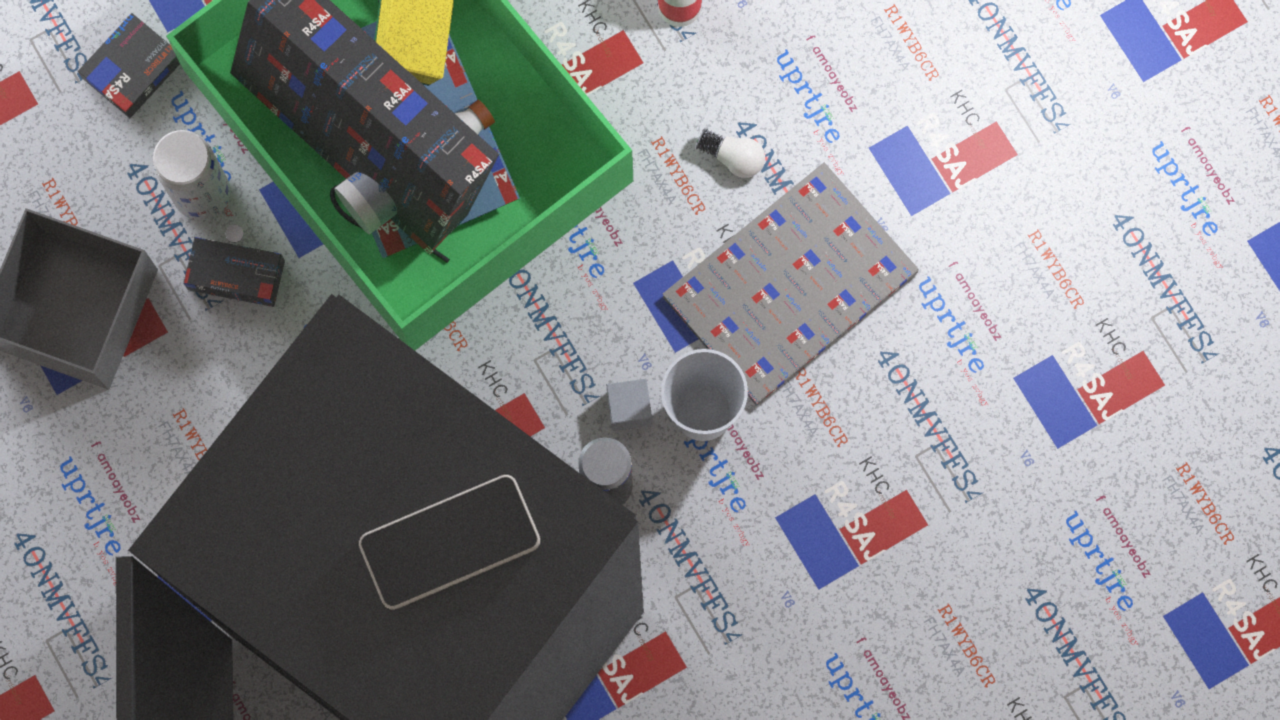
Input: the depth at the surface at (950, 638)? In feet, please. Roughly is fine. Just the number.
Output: 10
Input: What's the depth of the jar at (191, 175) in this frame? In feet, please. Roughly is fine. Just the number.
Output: 10
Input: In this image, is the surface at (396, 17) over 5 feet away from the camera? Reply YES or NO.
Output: YES
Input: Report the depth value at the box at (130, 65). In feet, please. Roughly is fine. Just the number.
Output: 11
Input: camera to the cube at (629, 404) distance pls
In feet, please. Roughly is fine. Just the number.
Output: 10
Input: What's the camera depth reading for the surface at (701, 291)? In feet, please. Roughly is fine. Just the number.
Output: 10
